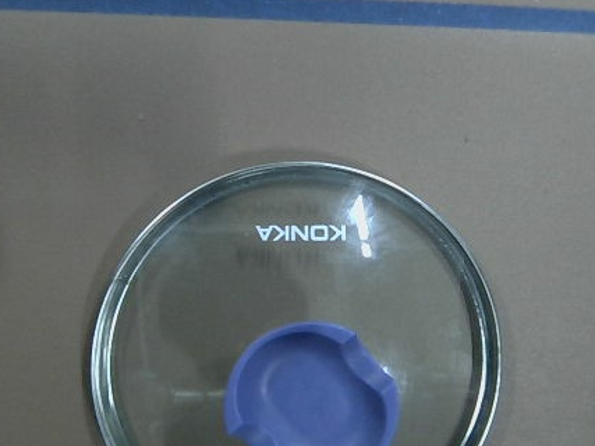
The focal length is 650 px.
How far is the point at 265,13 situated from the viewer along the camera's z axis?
0.269m

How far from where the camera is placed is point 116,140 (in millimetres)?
268

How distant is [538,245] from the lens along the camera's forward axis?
283 mm

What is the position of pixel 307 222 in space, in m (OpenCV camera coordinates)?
(0.004, 0.000, 0.274)

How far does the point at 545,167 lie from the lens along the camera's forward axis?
0.923 ft

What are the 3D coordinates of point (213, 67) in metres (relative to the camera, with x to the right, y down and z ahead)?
(-0.034, -0.064, 0.269)

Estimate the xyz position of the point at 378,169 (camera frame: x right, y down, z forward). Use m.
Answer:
(0.034, -0.023, 0.276)

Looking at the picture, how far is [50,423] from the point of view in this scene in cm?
27.3

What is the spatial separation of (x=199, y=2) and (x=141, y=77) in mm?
39

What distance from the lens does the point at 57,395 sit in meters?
0.273

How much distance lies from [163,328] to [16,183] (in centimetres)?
8.4

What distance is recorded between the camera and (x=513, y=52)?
10.91 inches

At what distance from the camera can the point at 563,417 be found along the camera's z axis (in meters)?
0.288

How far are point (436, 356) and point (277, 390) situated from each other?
0.085 metres

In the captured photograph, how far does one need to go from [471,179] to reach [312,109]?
75 millimetres

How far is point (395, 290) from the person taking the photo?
27.9 centimetres

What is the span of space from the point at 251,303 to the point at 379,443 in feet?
0.268

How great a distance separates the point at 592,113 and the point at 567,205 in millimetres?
41
